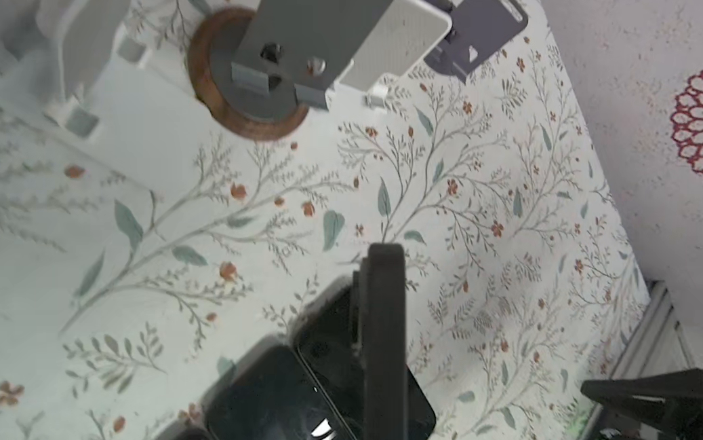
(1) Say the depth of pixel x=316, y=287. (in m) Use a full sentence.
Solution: Pixel x=316, y=287 is at a depth of 0.358 meters.
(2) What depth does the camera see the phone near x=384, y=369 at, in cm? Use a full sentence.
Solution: The phone near x=384, y=369 sits 8.6 centimeters from the camera.
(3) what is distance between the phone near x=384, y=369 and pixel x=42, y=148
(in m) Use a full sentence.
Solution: The actual distance between the phone near x=384, y=369 and pixel x=42, y=148 is close to 0.270 meters.
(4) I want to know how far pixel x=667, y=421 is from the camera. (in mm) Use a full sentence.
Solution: From the lens, pixel x=667, y=421 is about 307 millimeters away.
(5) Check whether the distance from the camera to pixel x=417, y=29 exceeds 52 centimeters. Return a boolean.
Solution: False
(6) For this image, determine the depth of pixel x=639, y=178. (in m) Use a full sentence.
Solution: The estimated depth of pixel x=639, y=178 from the camera is 0.661 meters.
